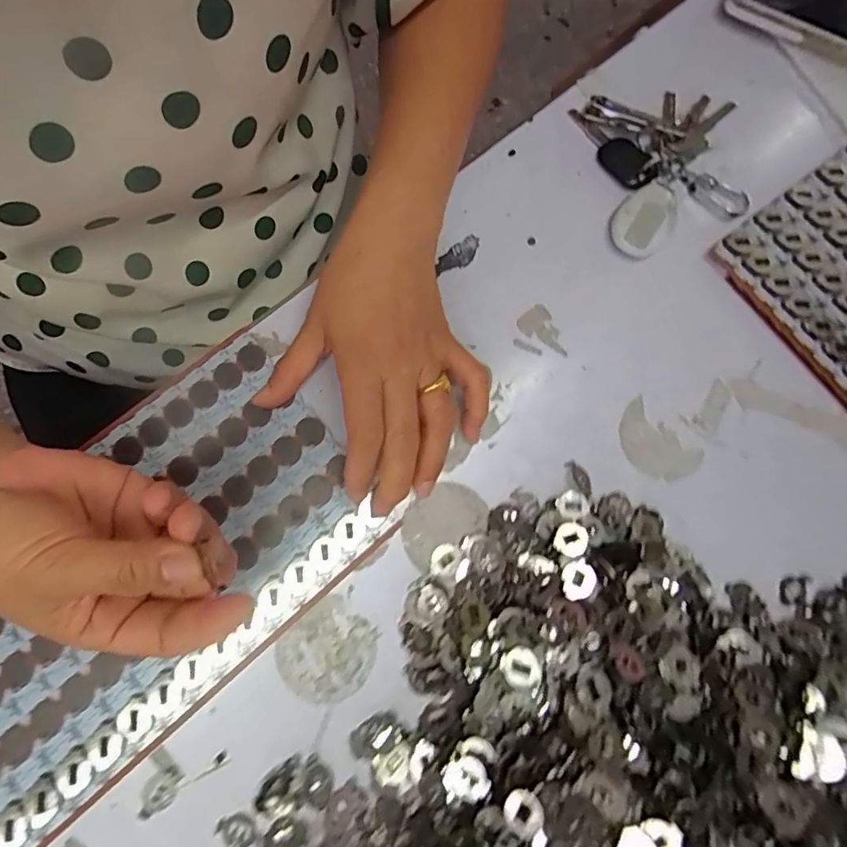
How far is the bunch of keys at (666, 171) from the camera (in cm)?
36.1
